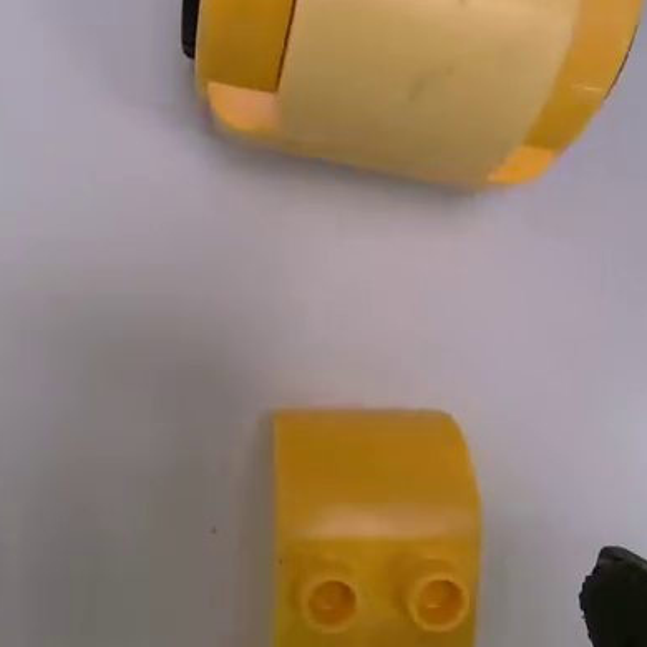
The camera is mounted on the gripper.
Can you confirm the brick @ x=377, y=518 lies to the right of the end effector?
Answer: Yes
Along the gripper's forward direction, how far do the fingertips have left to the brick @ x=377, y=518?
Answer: It's 0.6 cm.
